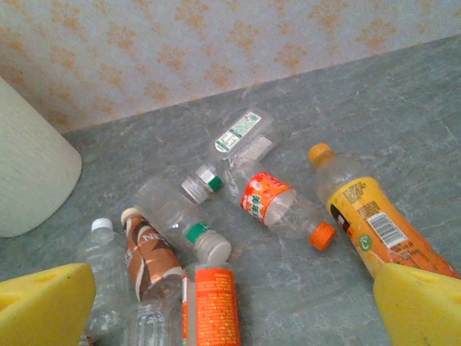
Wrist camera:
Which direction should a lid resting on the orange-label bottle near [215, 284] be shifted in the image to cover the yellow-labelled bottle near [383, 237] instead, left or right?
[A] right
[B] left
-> [A] right
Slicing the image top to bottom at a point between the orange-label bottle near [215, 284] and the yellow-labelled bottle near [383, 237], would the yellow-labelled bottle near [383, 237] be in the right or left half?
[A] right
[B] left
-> [A] right
